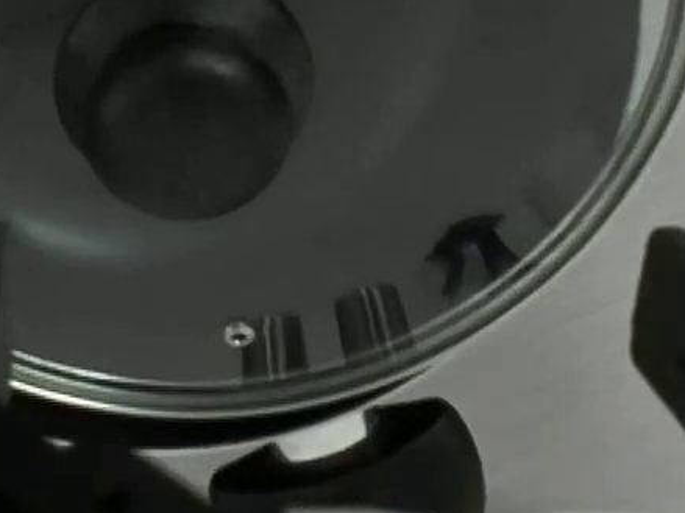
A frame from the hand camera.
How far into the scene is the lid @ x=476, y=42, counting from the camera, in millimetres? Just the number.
365
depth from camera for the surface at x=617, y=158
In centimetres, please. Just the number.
31.2
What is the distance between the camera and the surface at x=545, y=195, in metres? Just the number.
0.332
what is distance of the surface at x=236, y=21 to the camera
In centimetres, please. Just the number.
24.2
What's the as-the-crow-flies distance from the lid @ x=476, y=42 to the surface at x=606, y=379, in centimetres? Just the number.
19.0
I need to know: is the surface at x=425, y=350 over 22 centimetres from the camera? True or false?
True.
